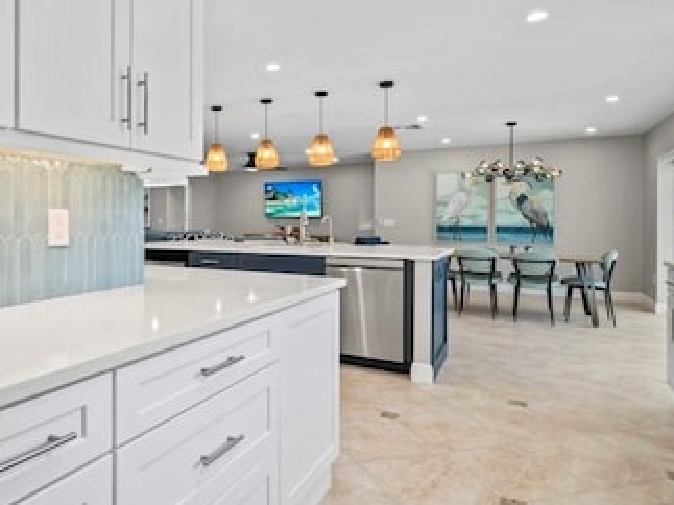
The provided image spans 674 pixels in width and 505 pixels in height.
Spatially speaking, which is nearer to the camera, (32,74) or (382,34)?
(32,74)

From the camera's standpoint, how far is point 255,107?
571 centimetres

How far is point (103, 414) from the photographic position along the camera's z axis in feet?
3.26

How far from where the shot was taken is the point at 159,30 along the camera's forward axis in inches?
57.9

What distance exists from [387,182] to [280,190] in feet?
8.29

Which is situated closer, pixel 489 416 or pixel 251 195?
pixel 489 416

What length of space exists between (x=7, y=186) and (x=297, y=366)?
114 centimetres

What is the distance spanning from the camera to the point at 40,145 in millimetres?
1137

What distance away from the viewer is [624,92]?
5604mm

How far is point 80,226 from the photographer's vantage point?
1633 mm

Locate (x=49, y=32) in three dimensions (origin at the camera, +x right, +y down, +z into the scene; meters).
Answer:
(-0.70, -0.53, 1.09)

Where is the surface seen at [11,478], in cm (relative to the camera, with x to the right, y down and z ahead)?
(-54, 37, 80)

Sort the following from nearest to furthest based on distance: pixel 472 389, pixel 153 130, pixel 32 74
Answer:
1. pixel 32 74
2. pixel 153 130
3. pixel 472 389

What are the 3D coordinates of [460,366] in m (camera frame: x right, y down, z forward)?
(0.89, 0.86, 4.49)

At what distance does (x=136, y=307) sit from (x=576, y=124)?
718 cm

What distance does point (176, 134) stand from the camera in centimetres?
159

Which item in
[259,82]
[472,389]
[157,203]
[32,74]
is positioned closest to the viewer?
[32,74]

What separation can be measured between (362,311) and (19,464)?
340 cm

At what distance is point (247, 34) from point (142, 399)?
9.60 ft

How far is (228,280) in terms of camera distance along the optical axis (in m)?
2.20

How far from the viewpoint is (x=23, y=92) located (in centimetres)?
104

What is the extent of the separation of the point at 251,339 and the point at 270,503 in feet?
1.90

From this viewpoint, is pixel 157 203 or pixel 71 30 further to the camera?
pixel 157 203
